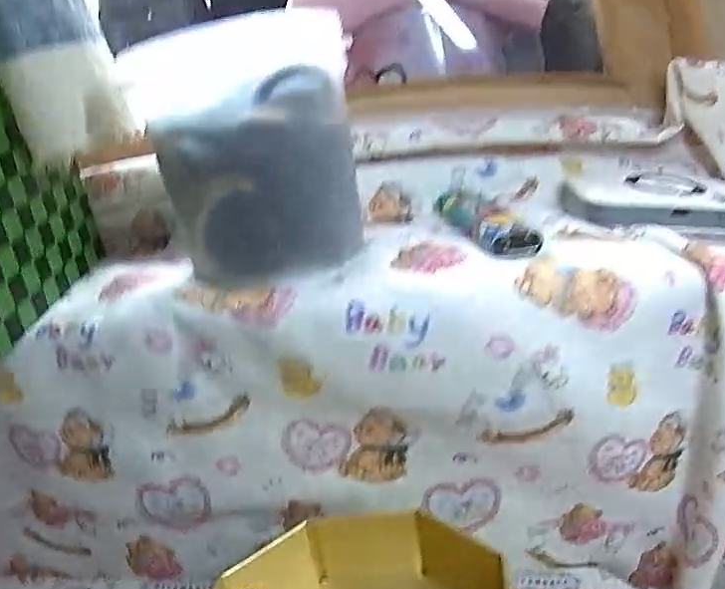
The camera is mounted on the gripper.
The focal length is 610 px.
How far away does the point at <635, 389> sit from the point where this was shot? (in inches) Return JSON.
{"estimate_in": 9.2}
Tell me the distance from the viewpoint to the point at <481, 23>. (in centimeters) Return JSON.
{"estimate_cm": 39.7}
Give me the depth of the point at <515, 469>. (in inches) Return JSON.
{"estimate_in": 9.8}
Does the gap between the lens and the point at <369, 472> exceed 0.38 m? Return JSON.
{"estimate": false}
